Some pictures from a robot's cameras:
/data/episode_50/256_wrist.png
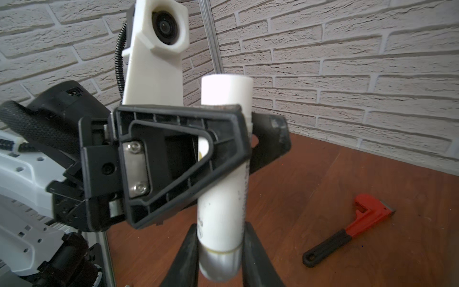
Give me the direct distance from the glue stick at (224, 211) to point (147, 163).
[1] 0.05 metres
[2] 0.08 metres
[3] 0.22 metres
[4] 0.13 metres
1
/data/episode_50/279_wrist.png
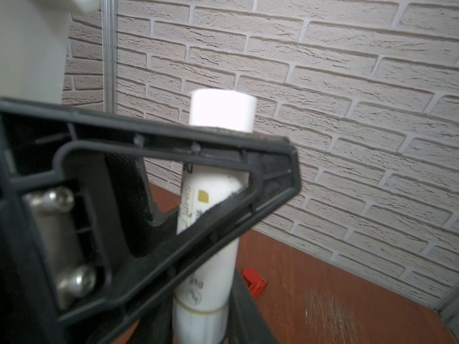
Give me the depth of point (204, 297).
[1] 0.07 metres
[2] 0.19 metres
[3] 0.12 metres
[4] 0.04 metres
1
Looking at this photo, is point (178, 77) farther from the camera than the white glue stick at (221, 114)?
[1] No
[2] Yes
2
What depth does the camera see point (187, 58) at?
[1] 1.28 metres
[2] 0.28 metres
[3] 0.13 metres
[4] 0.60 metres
4
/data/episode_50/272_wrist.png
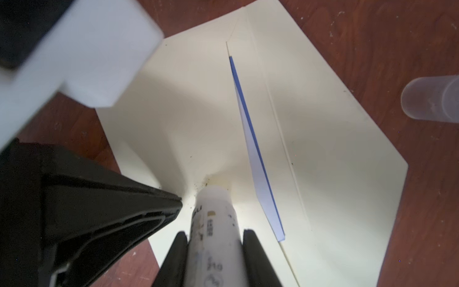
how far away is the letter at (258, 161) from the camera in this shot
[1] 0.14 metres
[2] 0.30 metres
1
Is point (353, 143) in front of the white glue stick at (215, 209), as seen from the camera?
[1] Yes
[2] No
2
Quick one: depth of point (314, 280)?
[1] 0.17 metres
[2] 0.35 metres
1
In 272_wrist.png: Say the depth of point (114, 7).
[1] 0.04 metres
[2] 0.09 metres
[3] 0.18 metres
1
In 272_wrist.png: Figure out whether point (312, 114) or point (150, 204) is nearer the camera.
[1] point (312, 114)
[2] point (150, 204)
2
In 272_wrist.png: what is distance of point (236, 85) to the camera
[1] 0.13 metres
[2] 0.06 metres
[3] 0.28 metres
1
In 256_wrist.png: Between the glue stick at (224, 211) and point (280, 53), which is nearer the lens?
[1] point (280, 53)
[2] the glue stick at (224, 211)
2
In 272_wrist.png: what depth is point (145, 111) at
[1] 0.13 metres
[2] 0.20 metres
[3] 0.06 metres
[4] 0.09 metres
1
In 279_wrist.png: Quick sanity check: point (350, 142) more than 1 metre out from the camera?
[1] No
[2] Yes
1
